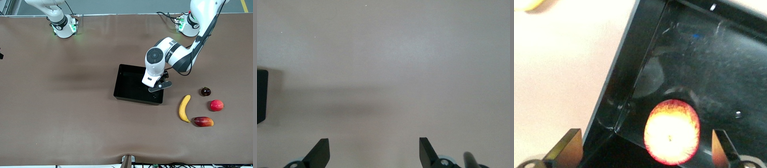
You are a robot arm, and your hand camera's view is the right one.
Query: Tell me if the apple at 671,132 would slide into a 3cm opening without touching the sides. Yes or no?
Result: no
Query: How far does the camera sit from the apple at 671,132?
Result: It's about 26cm away.
